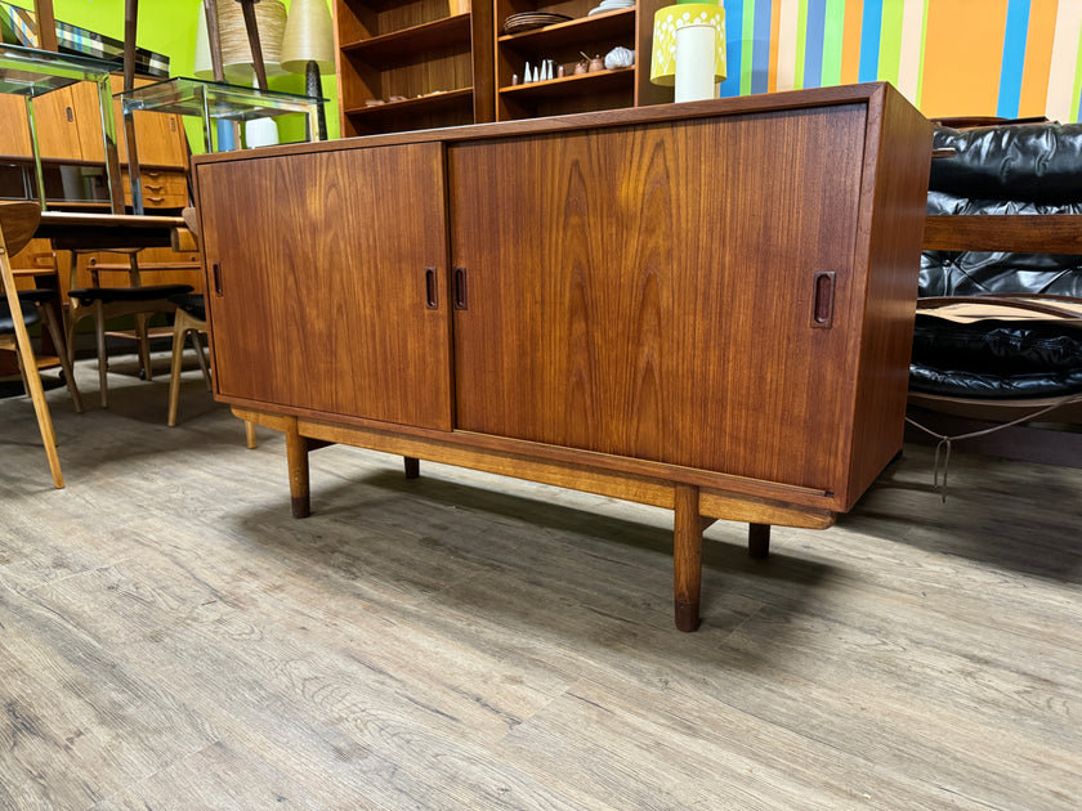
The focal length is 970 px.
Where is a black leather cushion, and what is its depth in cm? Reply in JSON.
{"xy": [128, 292], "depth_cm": 381.9}
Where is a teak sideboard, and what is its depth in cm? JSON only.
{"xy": [586, 300], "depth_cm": 180.2}
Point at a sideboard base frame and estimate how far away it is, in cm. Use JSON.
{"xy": [568, 478], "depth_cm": 190.3}
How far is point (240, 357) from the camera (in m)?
2.41
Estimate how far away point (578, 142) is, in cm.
175.5
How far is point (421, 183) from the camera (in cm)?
195.2
